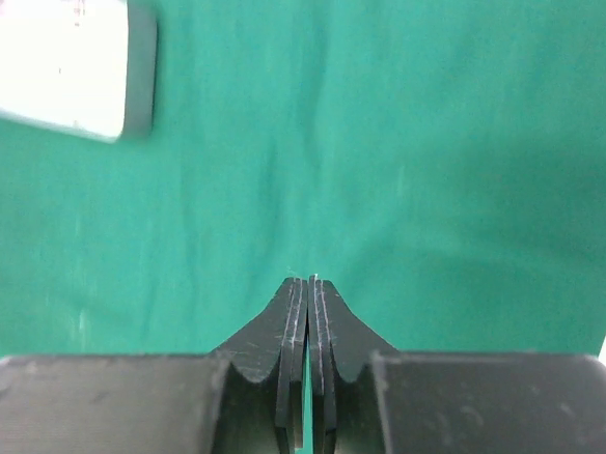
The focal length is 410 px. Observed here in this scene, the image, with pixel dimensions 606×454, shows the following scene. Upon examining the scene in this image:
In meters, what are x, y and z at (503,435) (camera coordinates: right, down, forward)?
(0.015, 0.015, 0.029)

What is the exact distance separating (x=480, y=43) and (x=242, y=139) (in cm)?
15.4

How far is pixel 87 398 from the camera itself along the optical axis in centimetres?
3.2

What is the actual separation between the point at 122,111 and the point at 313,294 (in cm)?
23.4

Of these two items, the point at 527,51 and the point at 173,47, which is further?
the point at 173,47

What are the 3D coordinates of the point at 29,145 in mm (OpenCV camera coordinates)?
(-236, -70, 354)

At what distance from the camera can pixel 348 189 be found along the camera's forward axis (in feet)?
0.837

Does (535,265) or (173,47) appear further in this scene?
(173,47)

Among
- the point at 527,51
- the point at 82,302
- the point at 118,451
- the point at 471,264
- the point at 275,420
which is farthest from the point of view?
the point at 82,302

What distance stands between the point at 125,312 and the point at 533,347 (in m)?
0.306

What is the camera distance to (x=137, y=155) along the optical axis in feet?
1.027

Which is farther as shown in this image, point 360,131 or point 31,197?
point 31,197

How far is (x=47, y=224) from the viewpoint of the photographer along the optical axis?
363 millimetres

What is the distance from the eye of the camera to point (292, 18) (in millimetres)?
250

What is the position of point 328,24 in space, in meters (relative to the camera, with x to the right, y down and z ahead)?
(0.015, -0.120, 0.242)

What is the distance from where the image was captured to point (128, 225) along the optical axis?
32.9cm

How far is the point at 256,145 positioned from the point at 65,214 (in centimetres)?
19.5

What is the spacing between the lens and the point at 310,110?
0.838ft

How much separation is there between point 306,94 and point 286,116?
1.9 centimetres

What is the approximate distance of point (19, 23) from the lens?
31.8 cm

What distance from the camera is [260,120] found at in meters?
0.270

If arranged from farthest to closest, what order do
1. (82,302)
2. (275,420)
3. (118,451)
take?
(82,302)
(275,420)
(118,451)

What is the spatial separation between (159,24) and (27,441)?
12.29 inches
